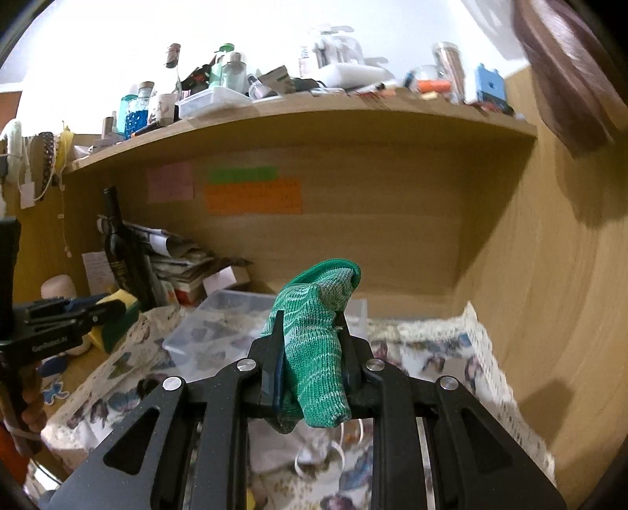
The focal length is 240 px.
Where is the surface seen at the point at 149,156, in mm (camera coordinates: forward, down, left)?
(330, -182, 277)

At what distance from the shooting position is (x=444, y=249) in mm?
423

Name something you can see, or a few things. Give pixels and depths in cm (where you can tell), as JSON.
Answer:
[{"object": "wooden side wall", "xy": [550, 275]}, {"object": "green knitted sock", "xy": [316, 345], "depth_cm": 8.3}, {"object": "wooden shelf", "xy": [314, 122], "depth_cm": 24.2}, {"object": "clear plastic bin", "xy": [220, 326]}]

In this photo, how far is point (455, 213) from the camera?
39.6 centimetres

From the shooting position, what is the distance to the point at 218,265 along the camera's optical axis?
442mm

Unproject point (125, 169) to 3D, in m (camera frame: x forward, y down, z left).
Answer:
(0.459, -0.232, 0.466)

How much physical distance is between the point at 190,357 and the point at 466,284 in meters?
0.458

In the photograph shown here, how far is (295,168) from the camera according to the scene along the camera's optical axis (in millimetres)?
424

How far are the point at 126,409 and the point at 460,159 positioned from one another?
67.6 cm

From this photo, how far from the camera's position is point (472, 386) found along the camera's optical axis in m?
0.246

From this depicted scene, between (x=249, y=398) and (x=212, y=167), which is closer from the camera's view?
(x=249, y=398)

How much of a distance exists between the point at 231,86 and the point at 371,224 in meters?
0.345

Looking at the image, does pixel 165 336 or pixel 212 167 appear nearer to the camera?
pixel 165 336

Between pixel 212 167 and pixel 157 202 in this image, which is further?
pixel 157 202

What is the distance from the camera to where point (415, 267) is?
1.464 feet

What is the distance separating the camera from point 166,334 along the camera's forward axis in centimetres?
35.9

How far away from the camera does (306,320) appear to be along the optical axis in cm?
9.3

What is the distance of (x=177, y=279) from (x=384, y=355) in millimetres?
384
